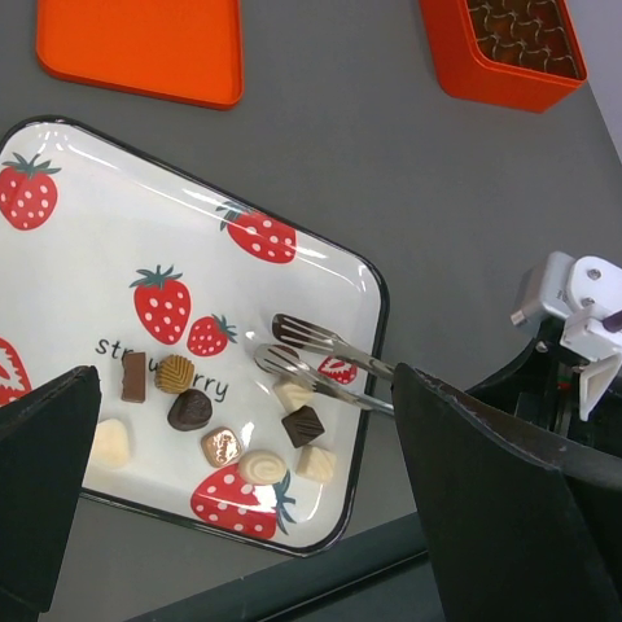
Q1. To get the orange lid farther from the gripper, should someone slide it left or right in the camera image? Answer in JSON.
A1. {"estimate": "left"}

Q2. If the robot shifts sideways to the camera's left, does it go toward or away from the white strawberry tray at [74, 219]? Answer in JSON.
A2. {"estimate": "toward"}

